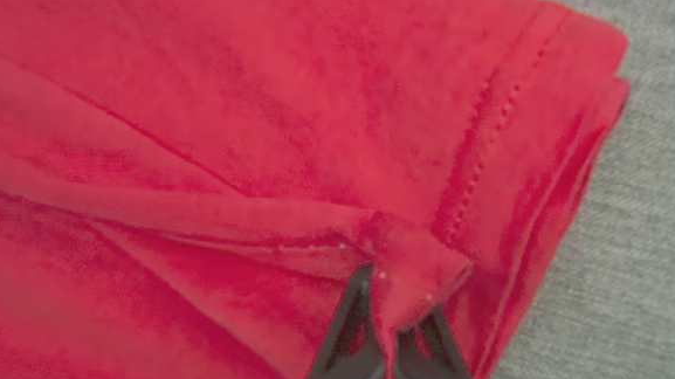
depth at the surface at column 159, row 40	128 millimeters.
the surface at column 502, row 303 observed depth	103 millimeters.
the surface at column 159, row 40 to the surface at column 624, row 204 dist	102 millimeters.
direct distance the surface at column 633, row 119–the surface at column 307, row 206	68 millimeters.
